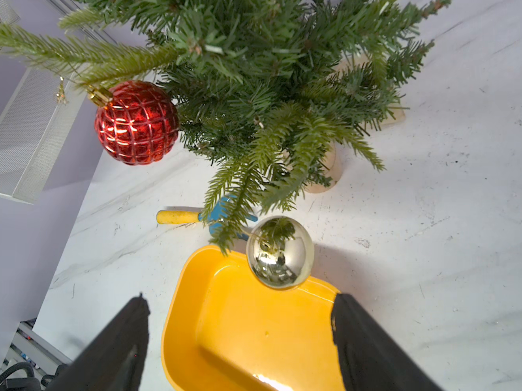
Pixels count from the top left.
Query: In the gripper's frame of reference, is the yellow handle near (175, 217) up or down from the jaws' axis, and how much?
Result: 234 millimetres down
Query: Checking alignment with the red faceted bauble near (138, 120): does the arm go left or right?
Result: Left
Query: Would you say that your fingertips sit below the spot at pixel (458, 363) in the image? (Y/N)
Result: N
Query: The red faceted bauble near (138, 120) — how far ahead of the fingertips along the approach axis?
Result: 104 millimetres
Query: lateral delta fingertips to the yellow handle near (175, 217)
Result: 124 millimetres left
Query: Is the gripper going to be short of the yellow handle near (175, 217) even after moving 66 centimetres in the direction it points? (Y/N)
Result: N
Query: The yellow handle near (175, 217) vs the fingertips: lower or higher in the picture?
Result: Higher
